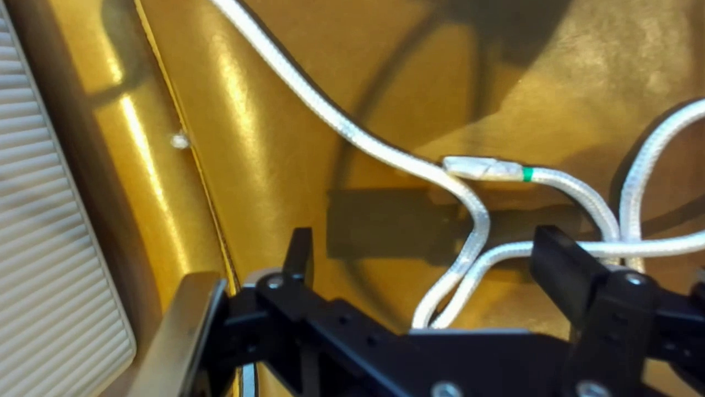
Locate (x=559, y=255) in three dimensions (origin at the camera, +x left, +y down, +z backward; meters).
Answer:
(-0.069, 0.018, -0.133)

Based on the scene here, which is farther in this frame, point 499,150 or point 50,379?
point 50,379

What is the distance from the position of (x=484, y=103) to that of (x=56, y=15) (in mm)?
192

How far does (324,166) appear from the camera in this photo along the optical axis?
0.179 m

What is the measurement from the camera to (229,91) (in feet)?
0.593

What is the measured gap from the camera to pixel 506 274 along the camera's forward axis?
0.561 feet

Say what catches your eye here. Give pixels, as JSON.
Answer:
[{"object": "thin white rope", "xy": [353, 132]}]

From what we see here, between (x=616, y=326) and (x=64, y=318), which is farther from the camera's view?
(x=64, y=318)

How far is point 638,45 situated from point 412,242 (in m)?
0.108

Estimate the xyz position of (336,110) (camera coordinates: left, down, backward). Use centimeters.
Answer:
(0.6, -3.7, -16.9)

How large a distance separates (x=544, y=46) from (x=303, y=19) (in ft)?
0.301

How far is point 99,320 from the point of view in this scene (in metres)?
0.213

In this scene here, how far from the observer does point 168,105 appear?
192 mm

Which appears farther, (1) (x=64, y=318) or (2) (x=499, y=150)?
(1) (x=64, y=318)

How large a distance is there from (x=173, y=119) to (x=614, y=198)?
0.632 ft

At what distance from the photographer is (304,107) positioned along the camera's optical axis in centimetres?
17.4

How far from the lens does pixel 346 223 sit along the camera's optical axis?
7.25 inches

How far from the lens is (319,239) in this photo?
0.190 m
